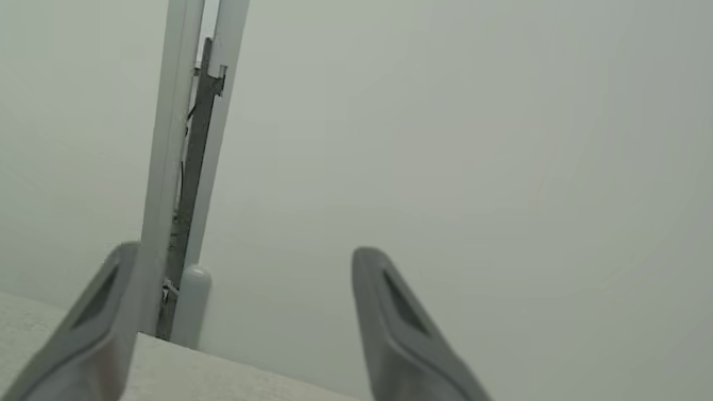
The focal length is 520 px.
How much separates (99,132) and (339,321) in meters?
0.394

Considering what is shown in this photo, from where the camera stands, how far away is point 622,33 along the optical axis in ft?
1.915

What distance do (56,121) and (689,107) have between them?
27.35 inches

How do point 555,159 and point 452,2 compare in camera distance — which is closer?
point 452,2

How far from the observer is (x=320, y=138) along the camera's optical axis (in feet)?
2.007

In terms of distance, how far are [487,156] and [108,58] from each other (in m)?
0.437

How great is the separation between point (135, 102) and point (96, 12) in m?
0.103

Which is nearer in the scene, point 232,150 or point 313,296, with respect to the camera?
point 232,150

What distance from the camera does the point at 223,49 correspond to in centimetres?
57.0

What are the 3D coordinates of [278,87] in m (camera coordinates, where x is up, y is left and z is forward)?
(0.127, 0.087, 0.588)

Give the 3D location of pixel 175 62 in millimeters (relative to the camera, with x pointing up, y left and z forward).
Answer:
(157, 202, 572)

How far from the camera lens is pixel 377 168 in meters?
0.627

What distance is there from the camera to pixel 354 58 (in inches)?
22.85

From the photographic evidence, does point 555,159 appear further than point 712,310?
No

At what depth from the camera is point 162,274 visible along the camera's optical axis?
0.667 metres

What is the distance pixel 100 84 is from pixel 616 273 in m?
0.650

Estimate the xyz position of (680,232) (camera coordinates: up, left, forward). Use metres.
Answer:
(-0.039, -0.366, 0.670)

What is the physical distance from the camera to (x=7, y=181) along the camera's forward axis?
1.968 feet

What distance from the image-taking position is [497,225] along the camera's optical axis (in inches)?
25.97

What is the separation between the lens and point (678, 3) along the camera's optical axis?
57.6 centimetres

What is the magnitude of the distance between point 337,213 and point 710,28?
415 mm
